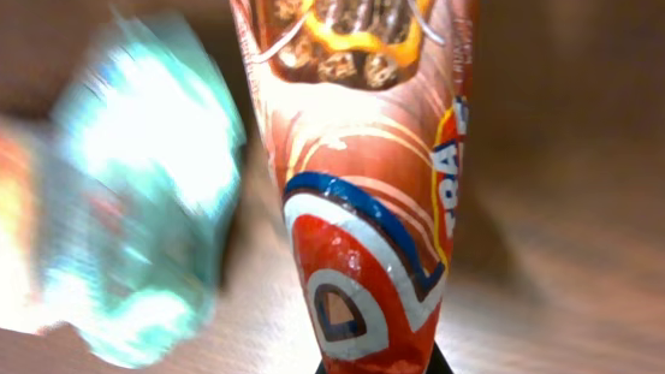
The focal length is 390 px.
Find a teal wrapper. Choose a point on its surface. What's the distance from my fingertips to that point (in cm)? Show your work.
Where the fingertips would meet: at (371, 342), depth ~ 9.5 cm
Teal wrapper: at (142, 188), depth ~ 12.5 cm
Ahead = object depth - fingertip depth = 12.5 - 9.5 = 3.0 cm
Right of the fingertips ~ -7.4 cm
Down from the fingertips ~ -3.8 cm
Distance = sqrt(ahead**2 + right**2 + down**2) = sqrt(3.0**2 + (-7.4)**2 + (-3.8)**2) = 8.8 cm
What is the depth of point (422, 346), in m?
0.063
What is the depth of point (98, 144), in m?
0.119
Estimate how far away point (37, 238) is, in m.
0.142
